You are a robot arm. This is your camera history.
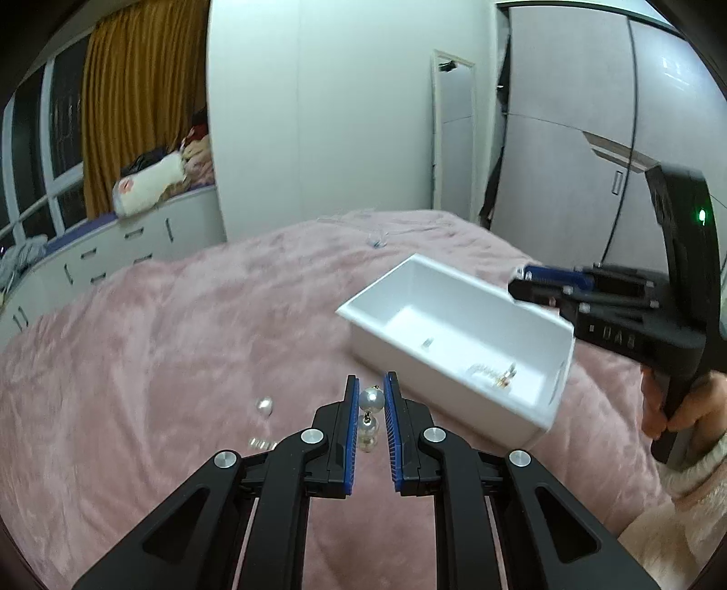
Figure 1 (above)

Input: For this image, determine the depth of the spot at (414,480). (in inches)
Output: 2.6
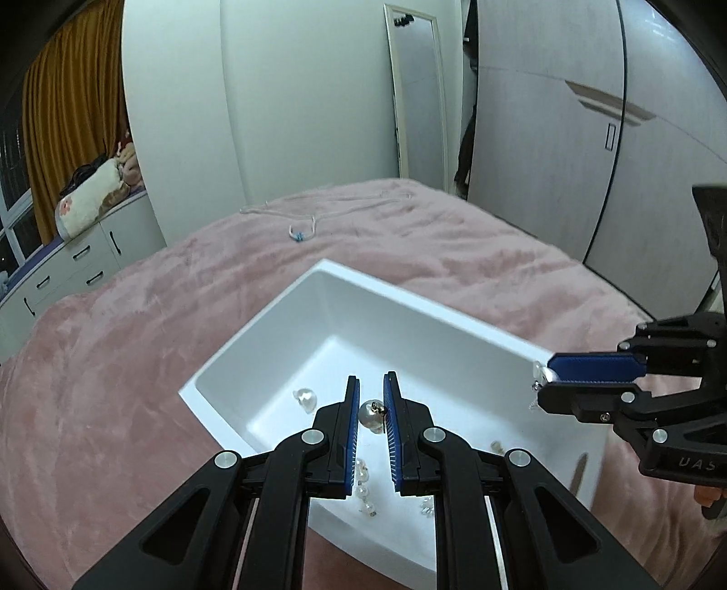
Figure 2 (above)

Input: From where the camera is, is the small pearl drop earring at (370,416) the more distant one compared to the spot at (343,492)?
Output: Yes
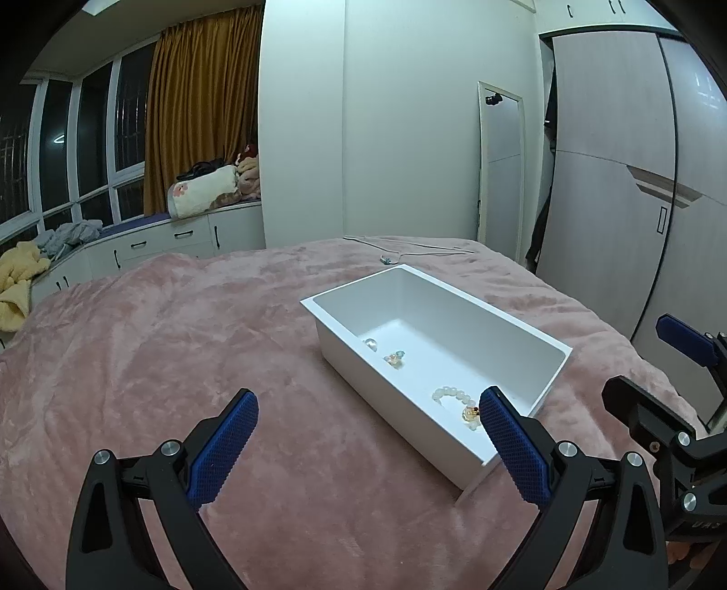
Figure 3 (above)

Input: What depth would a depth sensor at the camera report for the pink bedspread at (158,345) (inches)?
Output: 14.2
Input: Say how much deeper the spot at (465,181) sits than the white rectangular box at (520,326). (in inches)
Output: 44.3
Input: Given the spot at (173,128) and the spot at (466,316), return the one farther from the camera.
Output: spot at (173,128)
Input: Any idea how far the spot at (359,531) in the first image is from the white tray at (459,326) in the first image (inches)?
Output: 13.7
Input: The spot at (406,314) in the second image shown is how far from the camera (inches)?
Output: 9.0
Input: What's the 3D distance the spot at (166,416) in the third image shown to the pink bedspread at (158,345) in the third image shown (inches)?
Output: 6.1
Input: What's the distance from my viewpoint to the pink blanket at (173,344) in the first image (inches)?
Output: 14.9
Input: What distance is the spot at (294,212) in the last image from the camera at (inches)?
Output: 48.0
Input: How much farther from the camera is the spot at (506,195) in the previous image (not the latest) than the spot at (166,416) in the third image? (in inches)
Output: 46.5
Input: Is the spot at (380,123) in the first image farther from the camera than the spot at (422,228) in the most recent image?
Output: No
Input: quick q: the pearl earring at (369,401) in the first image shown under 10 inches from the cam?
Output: Yes
